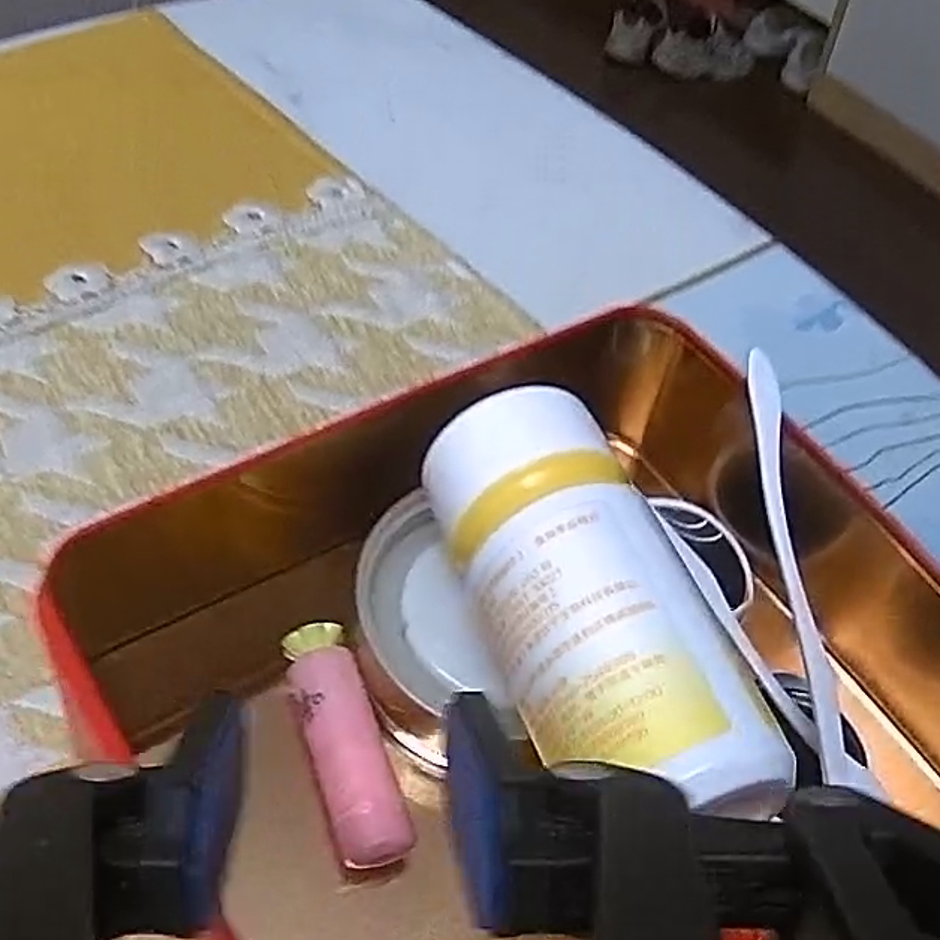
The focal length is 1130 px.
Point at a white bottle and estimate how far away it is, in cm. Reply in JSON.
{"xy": [608, 645], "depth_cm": 20.9}
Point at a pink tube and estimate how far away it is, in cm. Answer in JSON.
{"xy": [325, 686], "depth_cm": 25.5}
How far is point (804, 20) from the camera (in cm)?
198.2
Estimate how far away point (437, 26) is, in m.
0.525
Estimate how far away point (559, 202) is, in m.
0.433
